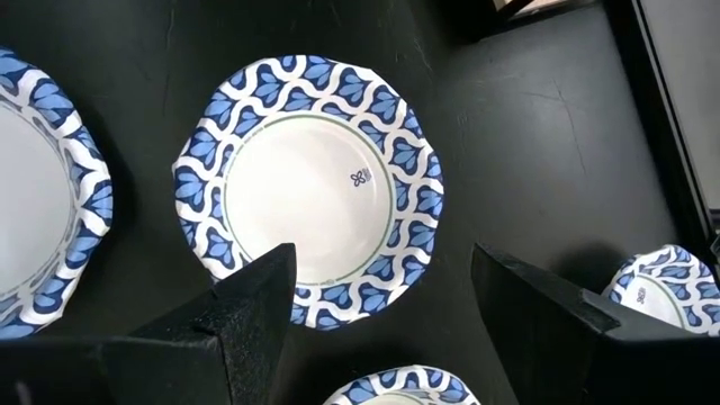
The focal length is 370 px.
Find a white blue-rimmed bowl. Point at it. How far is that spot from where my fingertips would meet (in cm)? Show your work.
Where the fingertips would meet: at (394, 262), depth ~ 10.9 cm
White blue-rimmed bowl: at (56, 204), depth ~ 22.8 cm
Ahead = object depth - fingertip depth = 22.8 - 10.9 = 11.9 cm
Right of the fingertips ~ -20.1 cm
Down from the fingertips ~ -1.6 cm
Straight-line distance = sqrt(ahead**2 + right**2 + down**2) = sqrt(11.9**2 + (-20.1)**2 + (-1.6)**2) = 23.4 cm
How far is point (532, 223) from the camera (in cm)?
36.1
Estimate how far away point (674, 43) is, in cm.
43.0
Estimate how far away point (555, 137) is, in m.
0.38
